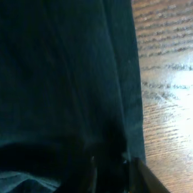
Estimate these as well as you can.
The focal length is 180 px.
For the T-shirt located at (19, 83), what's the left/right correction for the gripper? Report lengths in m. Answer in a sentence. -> The horizontal offset in the image from the tool tip to the T-shirt located at (19, 83) is 0.044 m to the left.
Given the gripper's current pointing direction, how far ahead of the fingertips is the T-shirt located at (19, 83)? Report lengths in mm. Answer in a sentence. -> Along the tool axis, the T-shirt located at (19, 83) sits beyond the tool tip by 8 mm.
